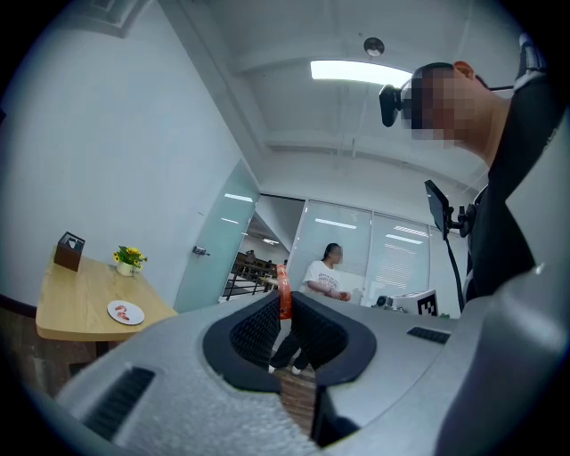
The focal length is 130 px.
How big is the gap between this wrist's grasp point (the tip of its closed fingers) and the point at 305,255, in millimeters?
1905

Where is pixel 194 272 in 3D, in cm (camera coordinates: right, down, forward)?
(-104.9, 54.5, 136.4)

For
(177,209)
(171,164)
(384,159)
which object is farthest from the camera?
(384,159)

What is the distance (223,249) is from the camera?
6.028 feet

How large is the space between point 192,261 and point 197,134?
1399 mm

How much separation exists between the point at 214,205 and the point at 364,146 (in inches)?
102.69

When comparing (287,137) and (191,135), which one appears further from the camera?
(287,137)

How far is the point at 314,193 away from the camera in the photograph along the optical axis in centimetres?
228.0

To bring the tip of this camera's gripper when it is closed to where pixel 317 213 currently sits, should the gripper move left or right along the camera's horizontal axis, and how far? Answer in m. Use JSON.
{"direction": "right", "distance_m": 0.533}

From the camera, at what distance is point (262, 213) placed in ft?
10.582

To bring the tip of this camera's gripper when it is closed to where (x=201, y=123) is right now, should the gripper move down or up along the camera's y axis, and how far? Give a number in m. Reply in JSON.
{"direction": "up", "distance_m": 1.158}

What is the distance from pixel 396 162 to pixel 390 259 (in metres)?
1.876

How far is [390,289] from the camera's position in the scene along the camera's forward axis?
4.915 ft

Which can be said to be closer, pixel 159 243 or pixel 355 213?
pixel 159 243

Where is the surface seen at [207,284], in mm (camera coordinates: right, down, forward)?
(-1025, 794, 1589)

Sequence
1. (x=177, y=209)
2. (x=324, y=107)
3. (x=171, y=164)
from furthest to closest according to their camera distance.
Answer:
(x=324, y=107) → (x=177, y=209) → (x=171, y=164)

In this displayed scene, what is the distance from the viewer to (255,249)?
4.779 m

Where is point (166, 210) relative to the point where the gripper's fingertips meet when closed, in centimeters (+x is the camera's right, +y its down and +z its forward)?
(-112.8, -19.7, 93.7)

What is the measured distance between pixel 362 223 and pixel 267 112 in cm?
256.1

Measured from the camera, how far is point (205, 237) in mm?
1499

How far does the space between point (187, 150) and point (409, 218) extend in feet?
10.271

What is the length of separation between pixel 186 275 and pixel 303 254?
5.059ft

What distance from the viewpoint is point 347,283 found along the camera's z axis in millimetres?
1662

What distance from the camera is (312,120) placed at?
1.999 m

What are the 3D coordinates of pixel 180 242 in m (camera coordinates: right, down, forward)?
(-1.123, 0.185, 1.243)

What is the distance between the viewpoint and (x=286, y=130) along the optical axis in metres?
2.349

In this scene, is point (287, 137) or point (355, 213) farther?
point (287, 137)
